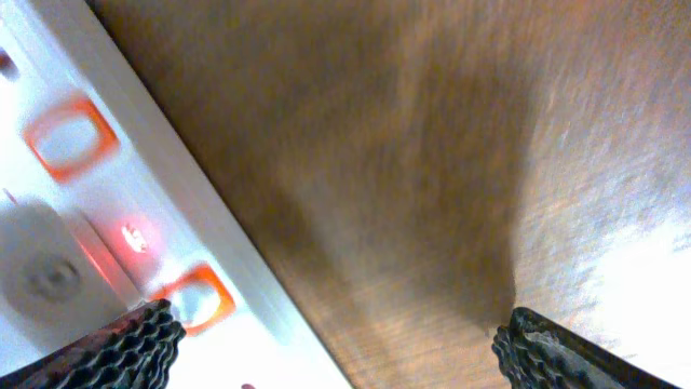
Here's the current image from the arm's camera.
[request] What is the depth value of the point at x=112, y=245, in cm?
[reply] 9.7 centimetres.
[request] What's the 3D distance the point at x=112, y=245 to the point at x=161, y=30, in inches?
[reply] 2.5 inches.
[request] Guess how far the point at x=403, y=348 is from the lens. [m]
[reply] 0.115 metres.
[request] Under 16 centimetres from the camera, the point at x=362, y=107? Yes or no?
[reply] Yes.
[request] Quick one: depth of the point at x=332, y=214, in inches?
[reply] 4.2 inches.
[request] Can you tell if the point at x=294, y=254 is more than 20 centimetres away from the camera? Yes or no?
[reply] No.
